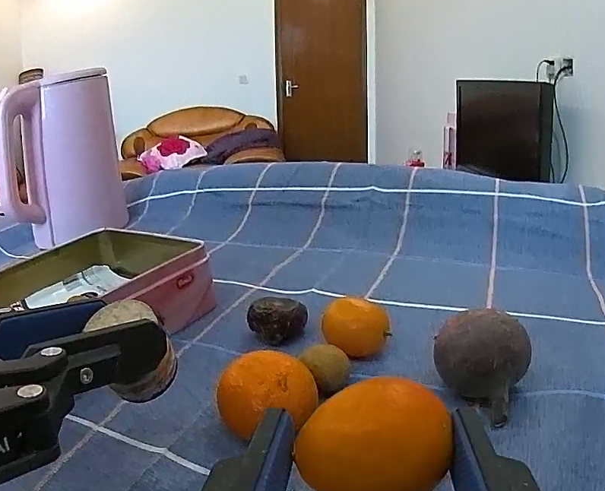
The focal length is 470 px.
Depth-wise, which is further back, the surface at x=176, y=83 or the surface at x=277, y=305? Answer: The surface at x=176, y=83.
Along the viewing direction, how far away is the surface at x=341, y=9? No need to be exact. Don't use digits. Answer: Four hundred twelve centimetres.
Between the surface at x=374, y=274 and the surface at x=337, y=304, which is at greater depth? Answer: The surface at x=374, y=274.
